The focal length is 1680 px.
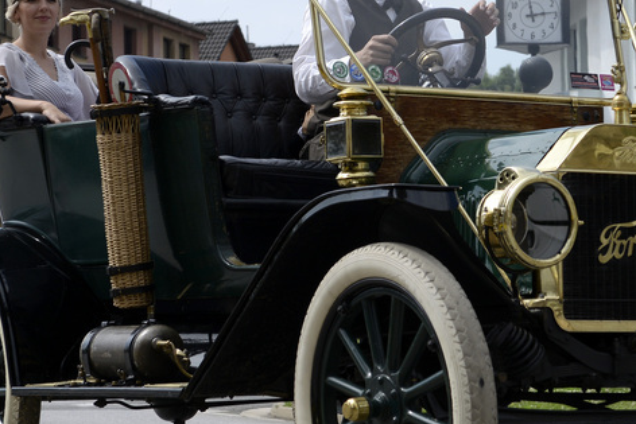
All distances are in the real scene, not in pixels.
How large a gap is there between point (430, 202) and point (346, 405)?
0.66m

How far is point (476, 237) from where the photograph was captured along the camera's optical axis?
17.4 feet

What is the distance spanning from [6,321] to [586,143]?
2.62 metres

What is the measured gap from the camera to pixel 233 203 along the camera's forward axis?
625 centimetres

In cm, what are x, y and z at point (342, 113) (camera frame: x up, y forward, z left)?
(34, 582, -9)

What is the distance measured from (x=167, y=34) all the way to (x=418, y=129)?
46.7 meters

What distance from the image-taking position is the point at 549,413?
4.92 metres

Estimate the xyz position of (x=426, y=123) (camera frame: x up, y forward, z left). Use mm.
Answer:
(318, 5998, -388)

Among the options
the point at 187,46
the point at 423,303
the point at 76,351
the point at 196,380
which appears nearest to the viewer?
the point at 423,303

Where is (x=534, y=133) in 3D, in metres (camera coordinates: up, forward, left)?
(0.26, 5.56, -0.72)

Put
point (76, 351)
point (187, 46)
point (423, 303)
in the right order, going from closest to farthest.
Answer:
point (423, 303) < point (76, 351) < point (187, 46)

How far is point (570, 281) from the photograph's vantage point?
517 cm

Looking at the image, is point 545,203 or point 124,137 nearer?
point 545,203

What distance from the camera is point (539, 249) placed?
5.06m

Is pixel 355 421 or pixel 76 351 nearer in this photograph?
pixel 355 421

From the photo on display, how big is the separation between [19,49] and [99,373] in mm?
1959

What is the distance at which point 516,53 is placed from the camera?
6449mm

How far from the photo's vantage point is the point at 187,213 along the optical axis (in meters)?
6.34

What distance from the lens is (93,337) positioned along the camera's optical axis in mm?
6504

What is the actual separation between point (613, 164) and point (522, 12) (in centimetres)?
137

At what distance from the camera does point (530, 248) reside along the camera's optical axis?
5.06 m

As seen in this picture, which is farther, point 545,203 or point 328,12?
point 328,12

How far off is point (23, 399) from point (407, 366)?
230cm
